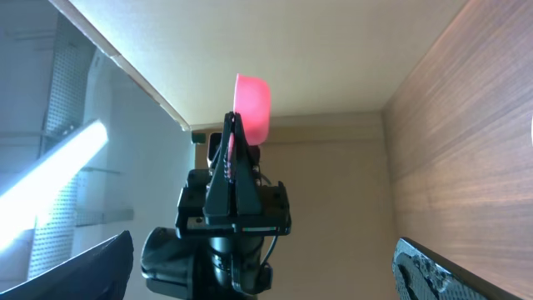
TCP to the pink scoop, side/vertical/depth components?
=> 1.2 cm to the left, 1.5 cm up and 18.9 cm forward
